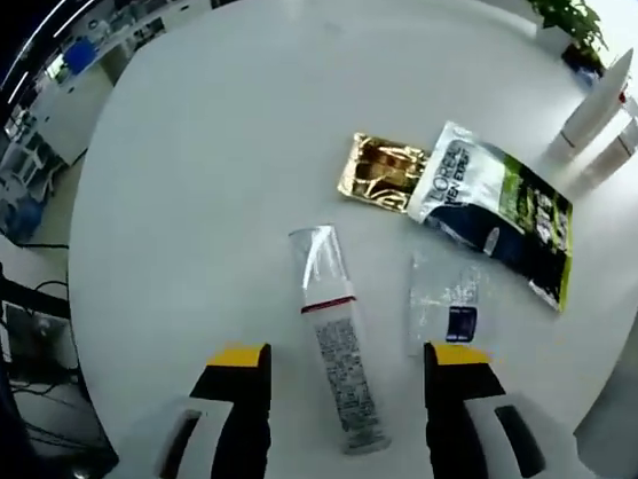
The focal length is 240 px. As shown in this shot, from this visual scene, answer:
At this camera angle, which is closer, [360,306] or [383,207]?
[360,306]

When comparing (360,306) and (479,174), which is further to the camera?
(479,174)

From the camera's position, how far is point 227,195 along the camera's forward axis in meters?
0.17

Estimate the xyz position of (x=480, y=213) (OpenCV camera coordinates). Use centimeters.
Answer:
(11.4, -1.9, 14.4)

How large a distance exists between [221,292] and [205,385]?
0.07 metres

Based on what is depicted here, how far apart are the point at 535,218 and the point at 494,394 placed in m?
0.16

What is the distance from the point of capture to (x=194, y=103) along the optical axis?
0.716ft

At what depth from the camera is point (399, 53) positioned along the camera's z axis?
0.23 metres

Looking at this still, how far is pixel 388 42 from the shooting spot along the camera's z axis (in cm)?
24.4

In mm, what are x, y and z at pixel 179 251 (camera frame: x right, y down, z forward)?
(-102, 8, 155)

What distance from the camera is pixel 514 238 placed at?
0.13m

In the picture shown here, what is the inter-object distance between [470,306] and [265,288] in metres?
0.13

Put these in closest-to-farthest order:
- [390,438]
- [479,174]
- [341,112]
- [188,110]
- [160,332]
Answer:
[390,438] < [160,332] < [479,174] < [341,112] < [188,110]

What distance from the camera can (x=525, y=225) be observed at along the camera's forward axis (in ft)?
0.45

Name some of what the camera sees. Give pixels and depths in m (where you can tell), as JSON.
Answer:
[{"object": "white-and-green packet", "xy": [503, 205], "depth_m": 0.145}, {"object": "clear tube", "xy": [337, 343]}, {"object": "white table", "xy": [202, 167], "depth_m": 0.180}, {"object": "small clear sachet", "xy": [449, 303]}, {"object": "gold sachet", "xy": [383, 171], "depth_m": 0.163}]

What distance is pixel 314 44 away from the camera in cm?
24.8

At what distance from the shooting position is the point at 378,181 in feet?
0.53

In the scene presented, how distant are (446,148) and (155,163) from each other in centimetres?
26.6
